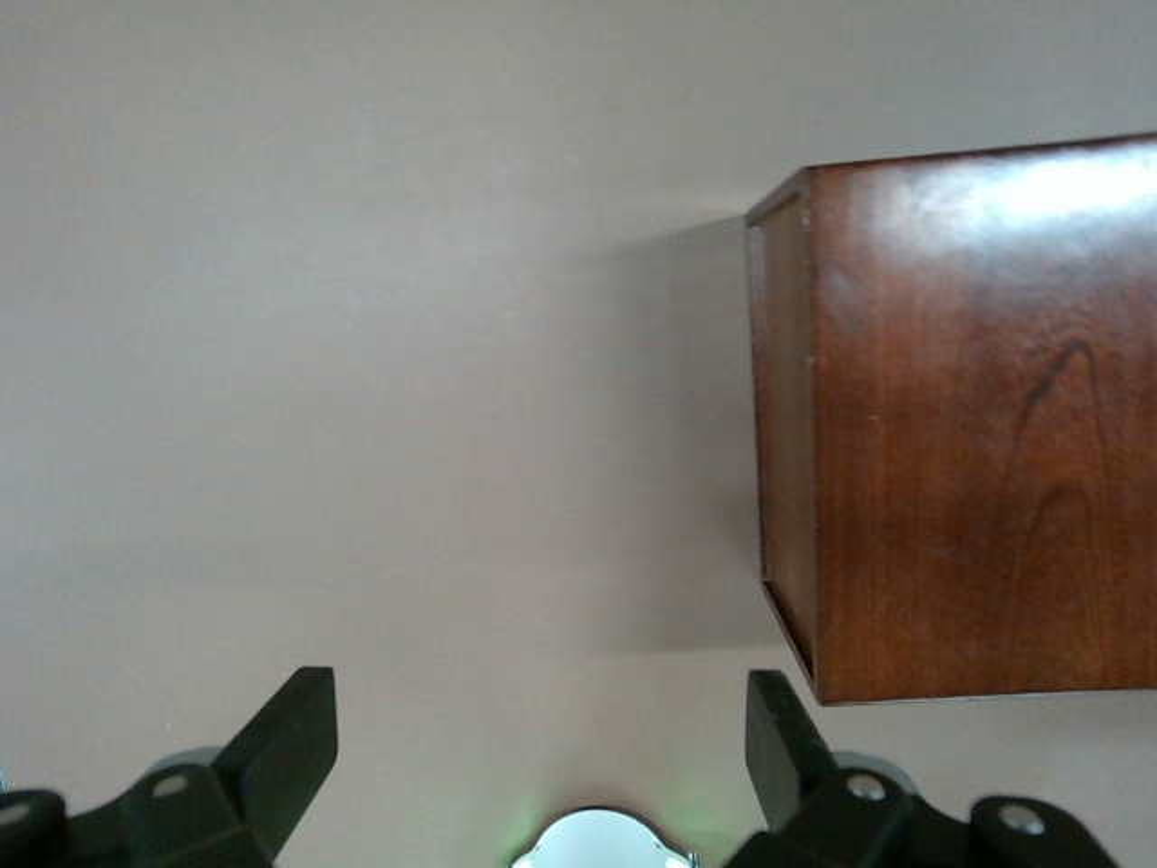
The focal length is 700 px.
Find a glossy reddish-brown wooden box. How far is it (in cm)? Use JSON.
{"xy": [953, 306], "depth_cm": 41.0}
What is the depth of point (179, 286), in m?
0.650
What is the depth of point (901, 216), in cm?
40.3
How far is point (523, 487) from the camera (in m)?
0.665
